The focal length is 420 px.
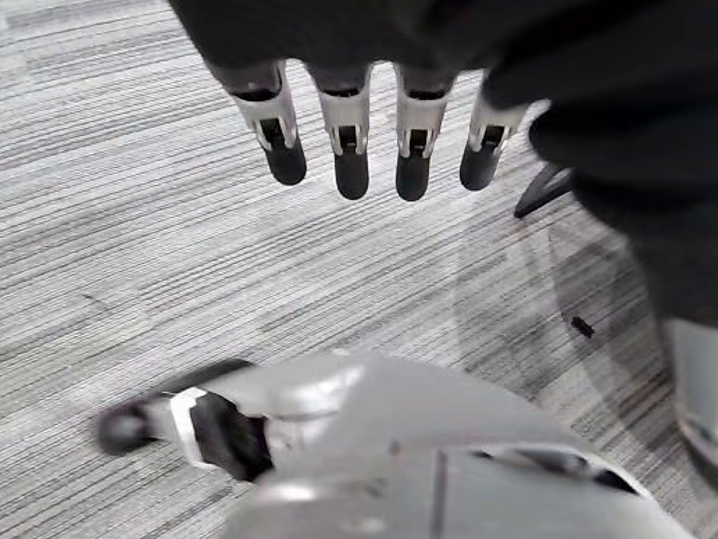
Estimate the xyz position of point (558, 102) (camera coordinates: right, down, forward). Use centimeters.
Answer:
(3.3, -2.7, 6.7)

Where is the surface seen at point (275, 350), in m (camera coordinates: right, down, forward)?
(-0.109, 0.108, 0.563)

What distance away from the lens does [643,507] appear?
172 millimetres

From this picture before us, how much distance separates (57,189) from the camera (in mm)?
549

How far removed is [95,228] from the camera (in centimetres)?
54.8

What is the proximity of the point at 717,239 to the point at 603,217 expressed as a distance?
1.8 cm

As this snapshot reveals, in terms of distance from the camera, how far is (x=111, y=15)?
1.944 ft

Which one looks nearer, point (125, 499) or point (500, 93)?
point (500, 93)

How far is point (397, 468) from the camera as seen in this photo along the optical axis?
0.197 meters

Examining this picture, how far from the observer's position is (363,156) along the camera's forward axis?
0.170 m

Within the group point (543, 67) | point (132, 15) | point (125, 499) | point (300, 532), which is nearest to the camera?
point (543, 67)

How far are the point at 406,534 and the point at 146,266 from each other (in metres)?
0.497

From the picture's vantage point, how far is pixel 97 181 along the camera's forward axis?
1.836 ft

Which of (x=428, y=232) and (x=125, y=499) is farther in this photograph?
(x=428, y=232)

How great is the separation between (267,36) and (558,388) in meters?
0.711

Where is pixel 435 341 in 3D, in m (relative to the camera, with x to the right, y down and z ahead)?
(0.115, 0.107, 0.616)

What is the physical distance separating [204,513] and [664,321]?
570mm

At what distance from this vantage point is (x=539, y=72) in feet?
0.209

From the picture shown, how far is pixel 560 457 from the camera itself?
0.653 feet

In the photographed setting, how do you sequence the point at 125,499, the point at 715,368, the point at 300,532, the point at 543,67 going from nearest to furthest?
the point at 543,67 → the point at 715,368 → the point at 300,532 → the point at 125,499

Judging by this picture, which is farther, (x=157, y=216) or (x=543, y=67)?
(x=157, y=216)

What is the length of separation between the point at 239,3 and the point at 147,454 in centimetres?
56.0

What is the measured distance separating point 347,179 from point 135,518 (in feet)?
1.702
